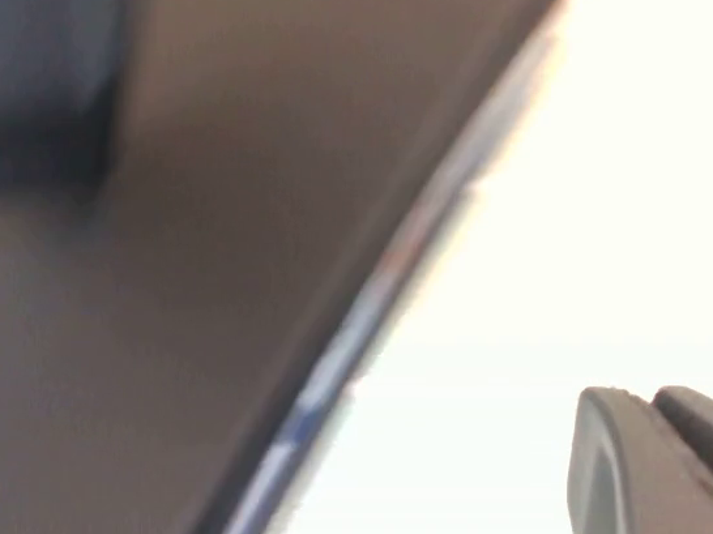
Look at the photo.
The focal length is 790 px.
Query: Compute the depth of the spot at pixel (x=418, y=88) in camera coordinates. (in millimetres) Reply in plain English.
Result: The distance between the lens and the spot at pixel (x=418, y=88) is 129 mm.
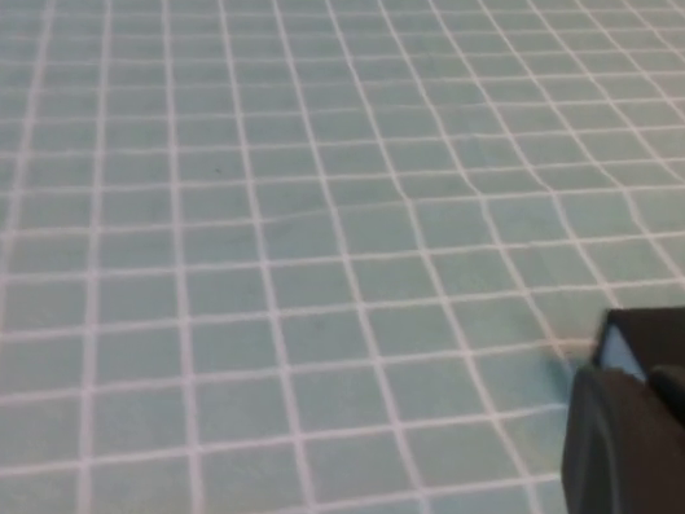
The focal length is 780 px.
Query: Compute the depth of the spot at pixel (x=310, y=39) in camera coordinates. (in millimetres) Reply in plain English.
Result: The distance between the lens and the spot at pixel (x=310, y=39) is 634 mm.
